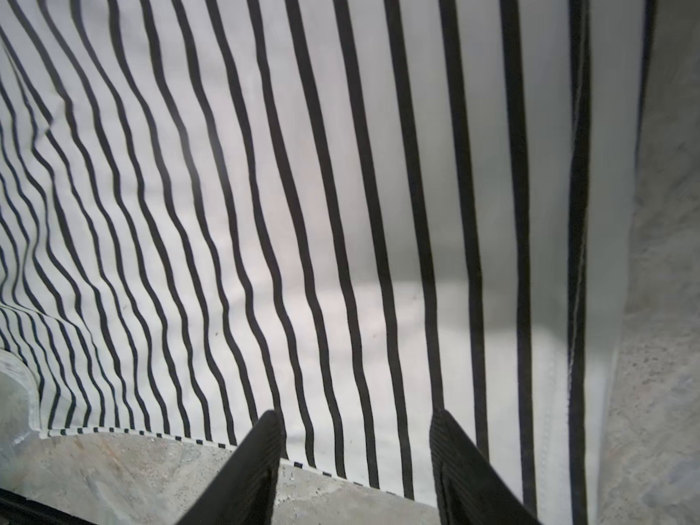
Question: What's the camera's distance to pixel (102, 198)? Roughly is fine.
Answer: The photo places pixel (102, 198) at a depth of 18 cm.

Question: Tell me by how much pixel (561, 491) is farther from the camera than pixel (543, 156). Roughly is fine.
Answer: The camera's distance to pixel (561, 491) is greater than its distance to pixel (543, 156) by 3 cm.

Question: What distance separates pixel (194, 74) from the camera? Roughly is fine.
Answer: Pixel (194, 74) is at a depth of 13 cm.

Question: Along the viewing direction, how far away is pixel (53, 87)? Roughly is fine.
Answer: Along the camera's viewing axis, pixel (53, 87) is 17 cm out.

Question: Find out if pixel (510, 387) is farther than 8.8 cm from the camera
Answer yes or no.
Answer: yes

